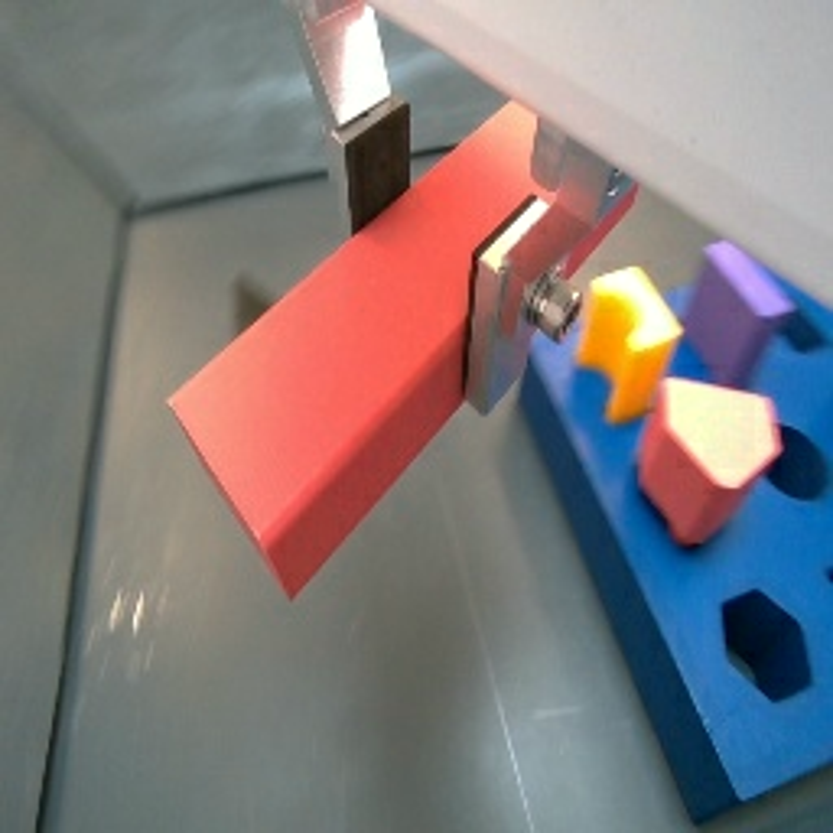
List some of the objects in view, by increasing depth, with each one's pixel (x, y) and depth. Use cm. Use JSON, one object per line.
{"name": "red pentagonal block", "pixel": [701, 450], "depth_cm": 24.8}
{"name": "yellow arch block", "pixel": [632, 336], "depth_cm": 28.9}
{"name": "blue shape sorter board", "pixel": [727, 645], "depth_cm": 29.7}
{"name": "purple block", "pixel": [733, 310], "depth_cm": 31.0}

